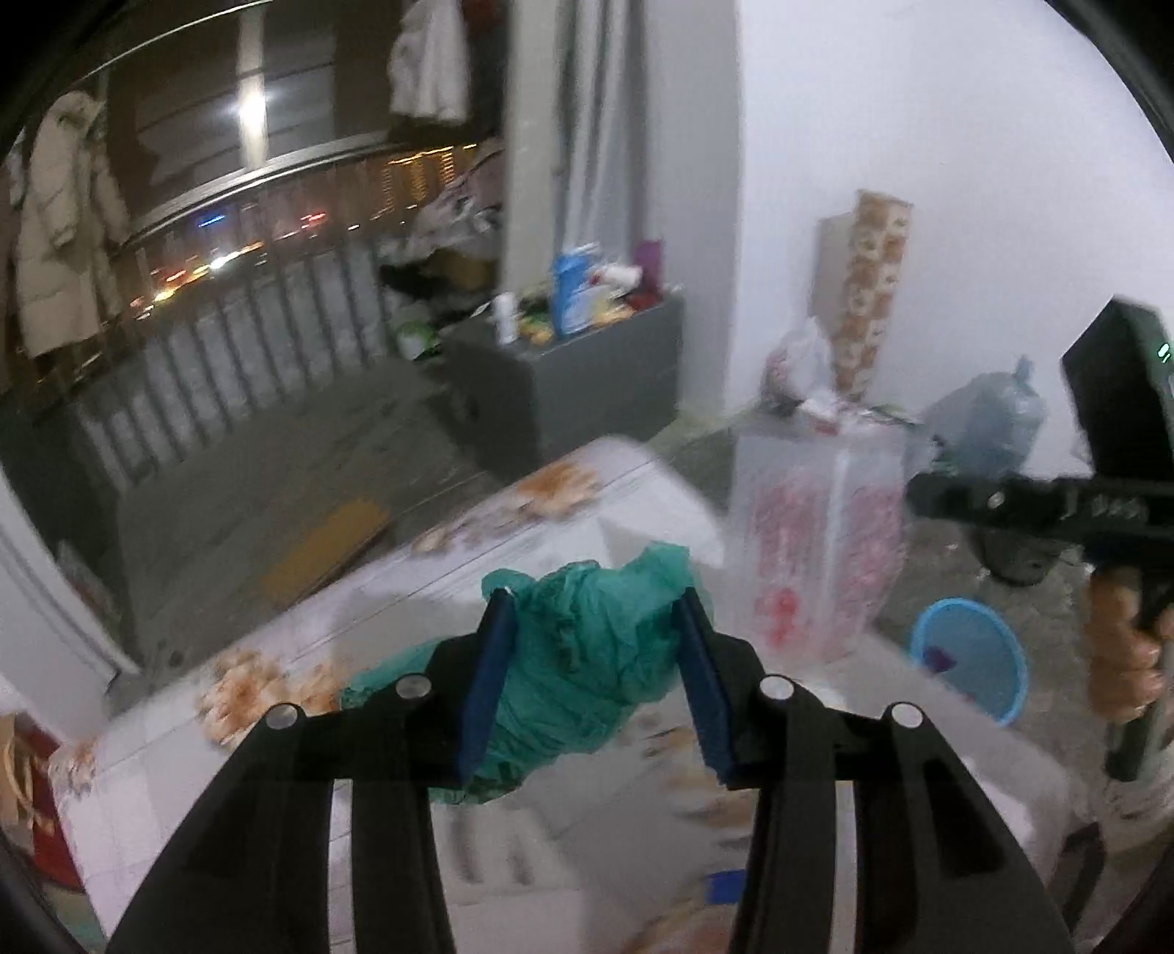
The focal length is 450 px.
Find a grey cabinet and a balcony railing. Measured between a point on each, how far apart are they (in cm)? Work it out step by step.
Grey cabinet: pixel (587, 382), depth ≈ 98.9 cm
Balcony railing: pixel (219, 366), depth ≈ 145.2 cm
Difference across the image ≈ 166.4 cm
Depth difference = 145.2 - 98.9 = 46.3 cm
Distance = √(difference across the image² + depth difference²) = √(166.4² + 46.3²) = 172.7 cm
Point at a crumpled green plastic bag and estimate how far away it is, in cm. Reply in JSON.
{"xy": [587, 652], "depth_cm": 10.7}
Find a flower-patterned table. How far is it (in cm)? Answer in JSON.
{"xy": [308, 690], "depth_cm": 25.8}
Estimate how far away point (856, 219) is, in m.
1.02
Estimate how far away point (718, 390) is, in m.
1.33
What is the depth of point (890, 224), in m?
0.94
